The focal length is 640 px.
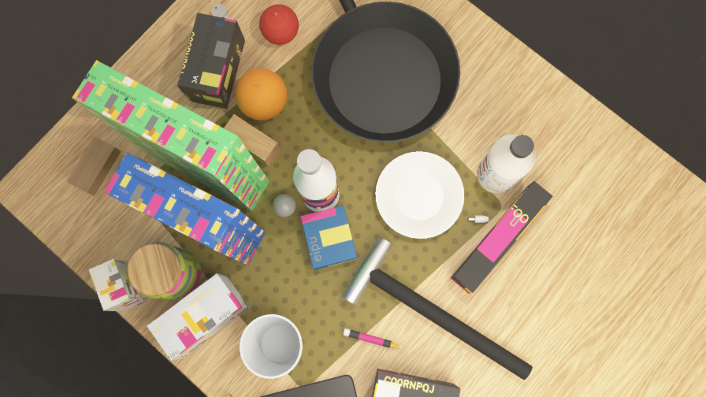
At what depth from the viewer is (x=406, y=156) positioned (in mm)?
1036

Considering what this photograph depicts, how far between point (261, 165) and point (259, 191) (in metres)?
0.056

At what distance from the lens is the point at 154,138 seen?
30.94 inches

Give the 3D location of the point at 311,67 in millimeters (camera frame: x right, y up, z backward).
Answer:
(-67, 212, -1038)

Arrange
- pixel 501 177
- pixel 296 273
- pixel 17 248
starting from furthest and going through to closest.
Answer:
pixel 17 248
pixel 296 273
pixel 501 177

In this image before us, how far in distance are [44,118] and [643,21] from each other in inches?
76.95

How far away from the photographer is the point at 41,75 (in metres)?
2.088

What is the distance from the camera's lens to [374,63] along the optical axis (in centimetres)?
108.1

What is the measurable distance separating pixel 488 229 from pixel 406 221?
0.434 feet

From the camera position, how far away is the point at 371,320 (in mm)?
1008

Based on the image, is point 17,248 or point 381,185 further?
point 17,248

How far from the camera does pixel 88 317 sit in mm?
1643

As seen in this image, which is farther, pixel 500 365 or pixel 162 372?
pixel 162 372

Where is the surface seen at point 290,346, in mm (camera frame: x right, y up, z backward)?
(-97, -229, -999)

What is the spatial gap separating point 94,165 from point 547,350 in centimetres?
77.3

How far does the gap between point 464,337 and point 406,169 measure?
278mm

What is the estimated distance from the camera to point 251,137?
102.2 cm

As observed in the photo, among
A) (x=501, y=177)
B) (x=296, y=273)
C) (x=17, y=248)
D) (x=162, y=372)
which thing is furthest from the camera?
(x=17, y=248)

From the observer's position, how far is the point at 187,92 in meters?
1.029

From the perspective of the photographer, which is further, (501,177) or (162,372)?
(162,372)

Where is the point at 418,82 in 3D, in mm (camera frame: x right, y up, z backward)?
(108, 194, -1073)

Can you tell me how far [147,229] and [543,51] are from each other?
4.901 ft

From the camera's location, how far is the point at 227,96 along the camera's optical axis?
1.059m
